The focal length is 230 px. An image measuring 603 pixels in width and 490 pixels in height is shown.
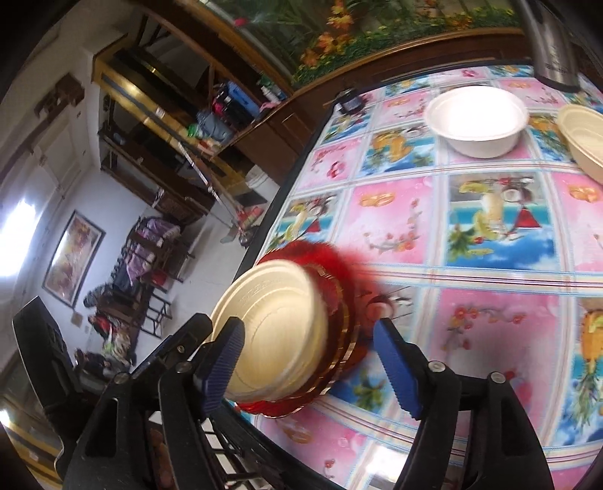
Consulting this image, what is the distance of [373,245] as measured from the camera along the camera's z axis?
265mm

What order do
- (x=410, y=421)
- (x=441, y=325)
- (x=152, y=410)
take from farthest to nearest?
(x=441, y=325), (x=410, y=421), (x=152, y=410)

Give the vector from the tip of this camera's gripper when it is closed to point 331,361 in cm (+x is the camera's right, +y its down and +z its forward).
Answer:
(1.8, 4.5, 4.4)

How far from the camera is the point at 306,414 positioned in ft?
0.656

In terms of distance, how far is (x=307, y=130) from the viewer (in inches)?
55.30

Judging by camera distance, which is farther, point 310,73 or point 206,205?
point 206,205

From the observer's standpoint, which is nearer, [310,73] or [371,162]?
[371,162]

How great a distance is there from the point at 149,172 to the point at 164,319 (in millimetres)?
2247

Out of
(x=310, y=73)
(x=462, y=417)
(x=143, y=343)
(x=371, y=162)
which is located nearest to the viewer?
(x=462, y=417)

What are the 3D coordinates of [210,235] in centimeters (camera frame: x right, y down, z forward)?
(-129.2, -32.8, 290.2)

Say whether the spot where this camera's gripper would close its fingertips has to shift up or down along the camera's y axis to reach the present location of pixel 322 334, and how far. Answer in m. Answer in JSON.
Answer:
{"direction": "down", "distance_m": 0.023}

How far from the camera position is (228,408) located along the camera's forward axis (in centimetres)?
26.2

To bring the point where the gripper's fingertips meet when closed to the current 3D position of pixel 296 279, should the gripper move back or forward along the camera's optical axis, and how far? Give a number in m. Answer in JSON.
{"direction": "forward", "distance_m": 0.093}

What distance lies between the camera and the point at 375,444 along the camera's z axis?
0.480ft

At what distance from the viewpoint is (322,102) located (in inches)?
47.28

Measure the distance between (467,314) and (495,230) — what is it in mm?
91

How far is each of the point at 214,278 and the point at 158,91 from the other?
76.85 inches

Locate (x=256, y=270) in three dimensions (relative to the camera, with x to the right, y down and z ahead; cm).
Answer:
(-5.5, 1.1, 24.9)

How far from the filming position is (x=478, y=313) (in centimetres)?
15.5

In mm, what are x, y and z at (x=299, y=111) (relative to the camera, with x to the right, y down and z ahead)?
(-54, -968, 1292)

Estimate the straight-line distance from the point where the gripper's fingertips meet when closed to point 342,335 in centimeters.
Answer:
7.8

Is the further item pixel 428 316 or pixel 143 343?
pixel 143 343

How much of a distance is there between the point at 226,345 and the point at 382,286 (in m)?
0.180

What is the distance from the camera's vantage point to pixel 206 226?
10.585 ft

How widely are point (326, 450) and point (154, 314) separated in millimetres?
3419

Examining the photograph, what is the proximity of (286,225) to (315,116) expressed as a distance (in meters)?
1.276

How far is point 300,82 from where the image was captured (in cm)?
114.1
